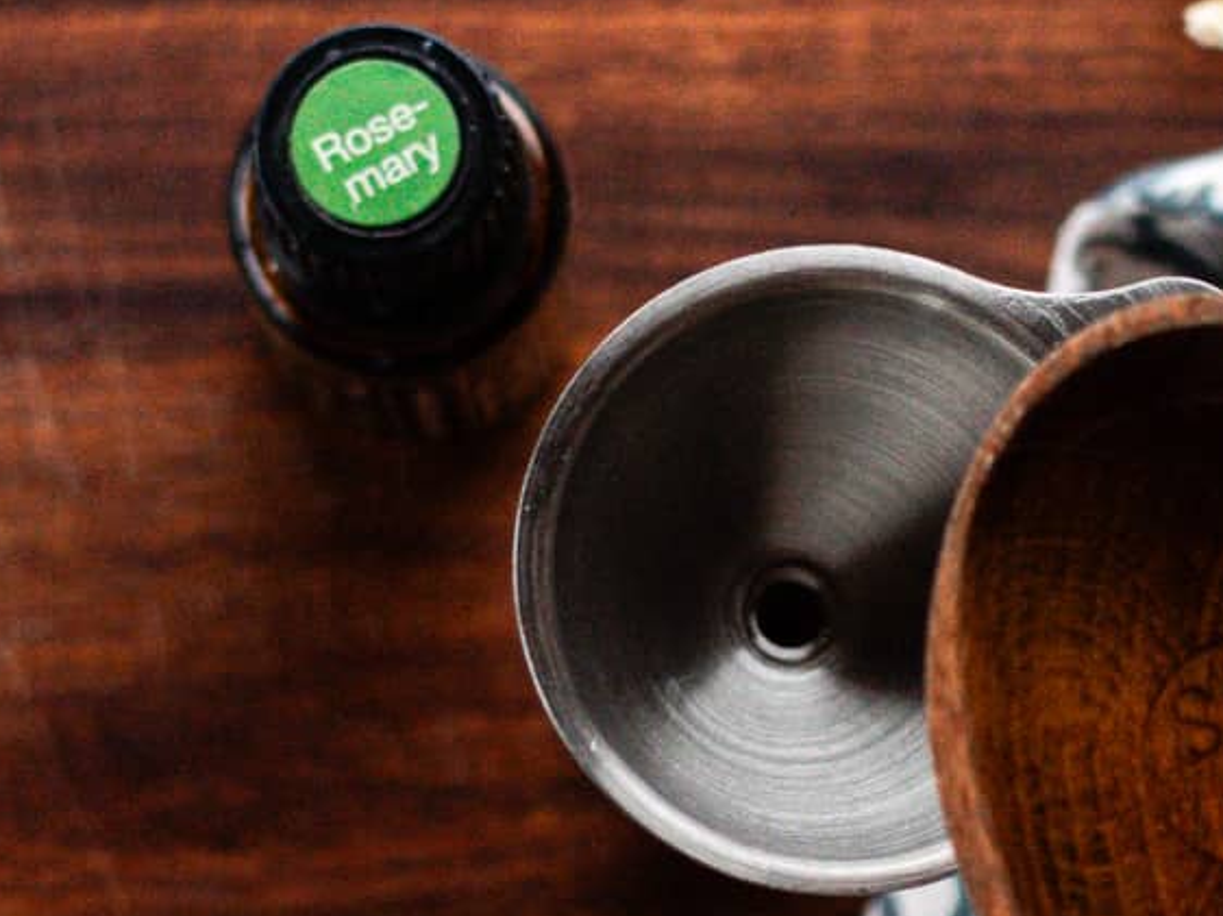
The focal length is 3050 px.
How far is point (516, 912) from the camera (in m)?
0.278
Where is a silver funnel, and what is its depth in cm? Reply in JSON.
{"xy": [771, 551], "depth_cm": 24.8}
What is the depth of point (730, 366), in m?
0.239
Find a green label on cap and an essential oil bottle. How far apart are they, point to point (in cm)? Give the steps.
Green label on cap: at (373, 142), depth ≈ 23.2 cm
Essential oil bottle: at (405, 233), depth ≈ 23.2 cm
Gap in the image plane ≈ 0.7 cm
Depth gap = 23.2 - 23.2 = 0.0 cm
Straight-line distance = sqrt(gap in the image plane^2 + depth gap^2) = sqrt(0.7^2 + 0.0^2) = 0.7 cm
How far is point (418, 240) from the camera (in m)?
0.232
